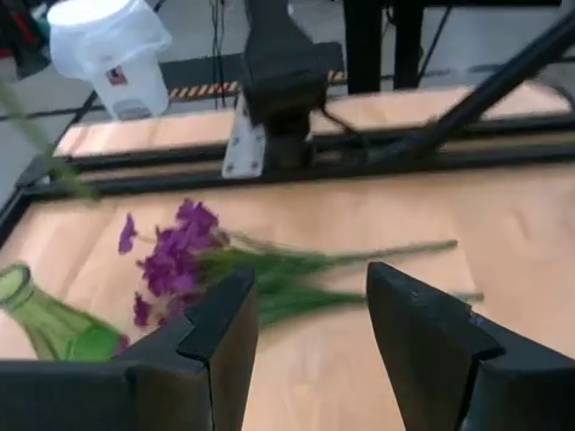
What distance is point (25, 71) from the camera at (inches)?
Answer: The camera is 121.3 in from point (25, 71).
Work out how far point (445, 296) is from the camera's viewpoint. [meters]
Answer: I'd estimate 0.082 m.
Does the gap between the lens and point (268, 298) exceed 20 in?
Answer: no
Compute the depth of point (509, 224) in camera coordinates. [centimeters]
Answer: Close to 39.4 cm.
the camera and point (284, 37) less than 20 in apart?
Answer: yes
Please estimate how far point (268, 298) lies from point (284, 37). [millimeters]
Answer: I'd say 251 mm.
